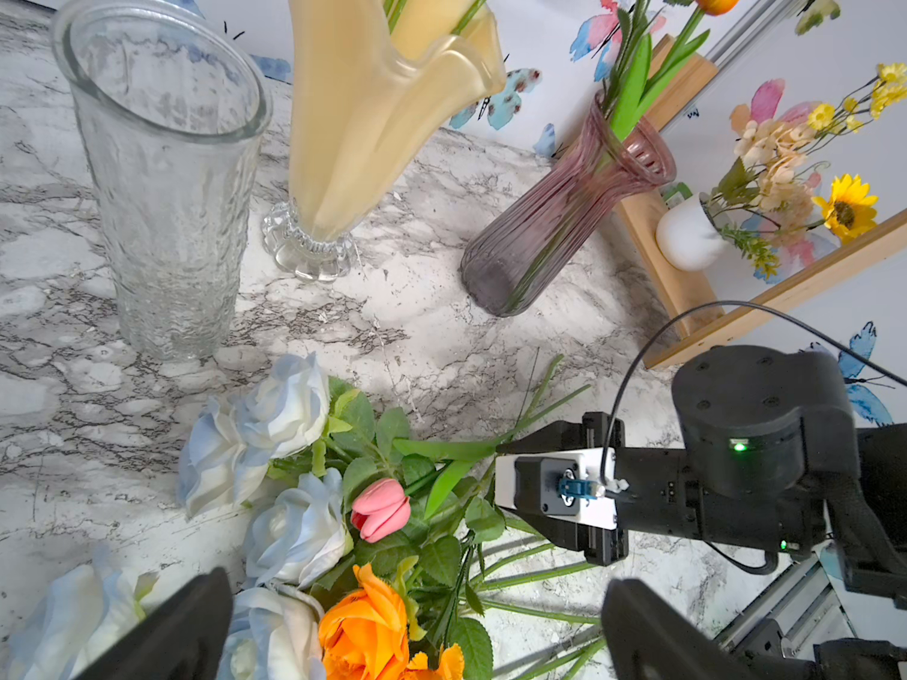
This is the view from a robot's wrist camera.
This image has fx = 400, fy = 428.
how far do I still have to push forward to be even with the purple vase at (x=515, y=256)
Close to 13.9in.

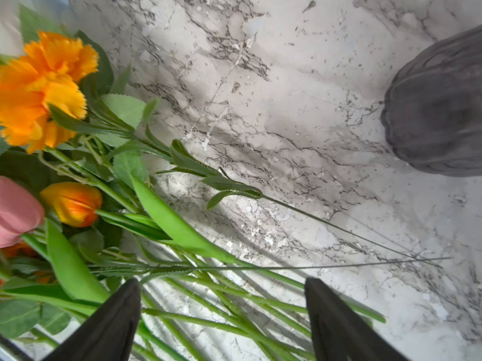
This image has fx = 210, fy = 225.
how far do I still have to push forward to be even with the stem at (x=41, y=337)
Close to 2.2in.

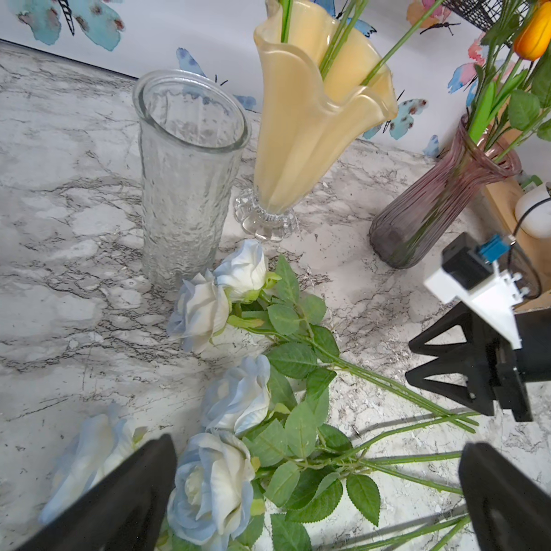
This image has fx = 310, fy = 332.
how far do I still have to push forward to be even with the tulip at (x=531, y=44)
Close to 13.6in.

